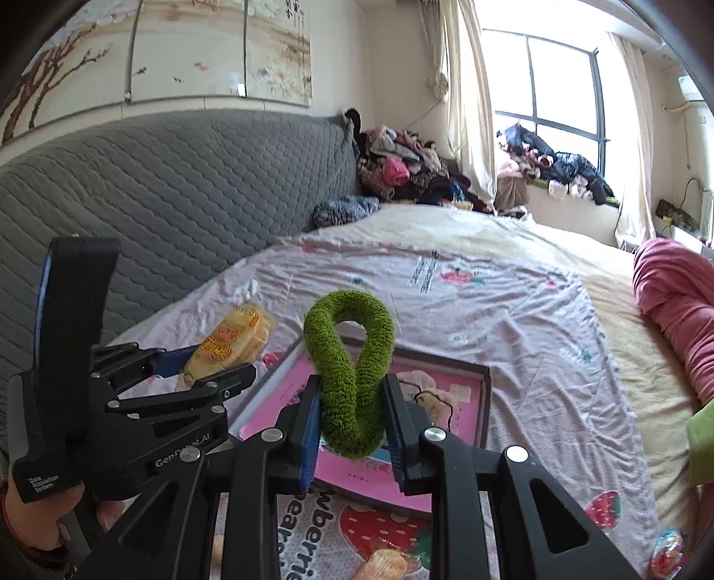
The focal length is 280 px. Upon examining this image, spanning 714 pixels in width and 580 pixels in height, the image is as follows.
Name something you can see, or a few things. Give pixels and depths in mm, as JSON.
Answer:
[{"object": "packet", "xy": [232, 344], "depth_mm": 187}]

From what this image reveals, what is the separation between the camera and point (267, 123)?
92.8cm

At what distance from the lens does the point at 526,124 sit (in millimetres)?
2040

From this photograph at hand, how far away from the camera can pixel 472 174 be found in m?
1.895

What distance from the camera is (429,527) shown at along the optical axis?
0.210 metres

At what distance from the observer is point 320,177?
4.045 feet

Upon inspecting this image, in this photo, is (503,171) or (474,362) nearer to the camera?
(474,362)

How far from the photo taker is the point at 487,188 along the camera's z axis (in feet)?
6.244

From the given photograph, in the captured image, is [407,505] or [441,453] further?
[407,505]

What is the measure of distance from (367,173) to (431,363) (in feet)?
5.013

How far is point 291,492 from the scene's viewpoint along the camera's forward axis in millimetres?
62

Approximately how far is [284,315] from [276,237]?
59.2 cm

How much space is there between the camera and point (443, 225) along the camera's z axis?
113.1cm

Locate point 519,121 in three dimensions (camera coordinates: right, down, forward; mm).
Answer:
(1824, -2107, 2062)

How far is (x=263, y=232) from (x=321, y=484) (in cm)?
92.2

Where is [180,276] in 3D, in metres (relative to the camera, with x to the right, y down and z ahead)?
(-0.509, -0.105, 0.680)

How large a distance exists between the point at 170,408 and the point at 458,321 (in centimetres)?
47.4

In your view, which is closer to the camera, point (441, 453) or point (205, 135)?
point (441, 453)
